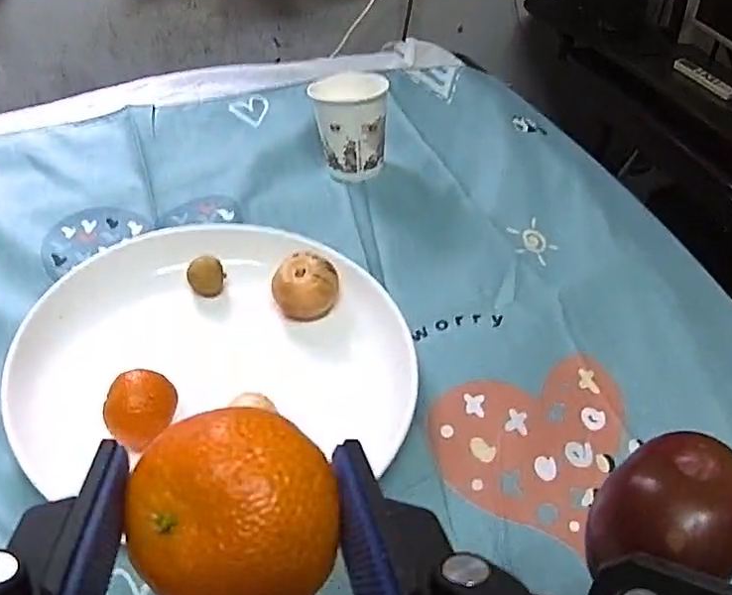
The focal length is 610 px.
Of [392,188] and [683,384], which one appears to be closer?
[683,384]

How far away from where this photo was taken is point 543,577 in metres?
0.315

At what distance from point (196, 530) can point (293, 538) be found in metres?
0.017

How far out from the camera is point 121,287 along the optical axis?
408 mm

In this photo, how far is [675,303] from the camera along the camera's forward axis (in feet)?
1.526

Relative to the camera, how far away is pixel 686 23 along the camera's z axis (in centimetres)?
131.6

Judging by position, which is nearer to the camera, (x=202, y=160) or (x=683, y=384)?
(x=683, y=384)

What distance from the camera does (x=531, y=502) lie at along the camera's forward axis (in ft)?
1.137

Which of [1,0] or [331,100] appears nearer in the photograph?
[331,100]

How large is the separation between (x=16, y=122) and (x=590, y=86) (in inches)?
43.86

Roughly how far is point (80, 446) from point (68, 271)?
0.164 meters

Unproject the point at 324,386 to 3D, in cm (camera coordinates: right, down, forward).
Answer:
(-2.5, 5.6, 38.3)

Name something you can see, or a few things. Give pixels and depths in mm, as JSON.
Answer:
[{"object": "white plate", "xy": [355, 404], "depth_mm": 374}, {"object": "orange", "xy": [234, 518], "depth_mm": 96}]

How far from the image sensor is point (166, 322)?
0.405m

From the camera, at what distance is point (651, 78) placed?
101.8 cm

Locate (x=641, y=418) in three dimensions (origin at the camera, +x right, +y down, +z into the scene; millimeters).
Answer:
(198, 83, 395)

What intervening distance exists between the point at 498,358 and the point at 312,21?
3.145 ft

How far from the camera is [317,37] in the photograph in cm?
117.7
